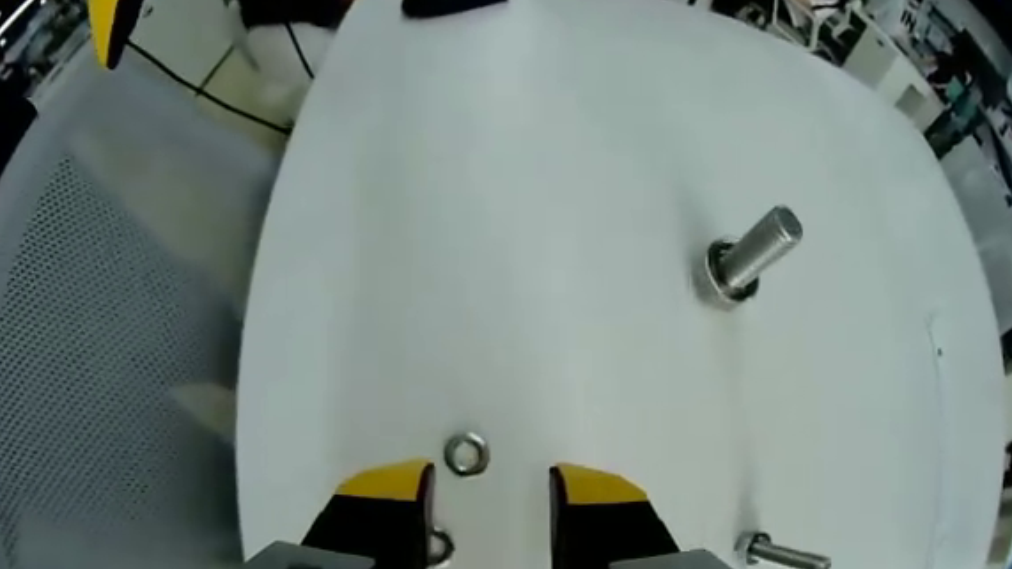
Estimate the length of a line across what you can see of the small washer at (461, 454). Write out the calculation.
Real span ≈ 1.8 cm
Edge pixels: (443, 454), (488, 454)
Apparent span = 488 − 443 = 45 px
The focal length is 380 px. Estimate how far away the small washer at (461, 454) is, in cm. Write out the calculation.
Distance from the camera = focal length × real span ÷ apparent span = 380 × 1.8 ÷ 45 = 15.2 cm
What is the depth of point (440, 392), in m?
0.158
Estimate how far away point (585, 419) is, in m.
0.152
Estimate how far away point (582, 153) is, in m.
0.203
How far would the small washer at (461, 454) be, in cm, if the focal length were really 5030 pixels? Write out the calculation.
Distance from the camera = focal length × real span ÷ apparent span = 5030 × 1.8 ÷ 45 = 201.2 cm
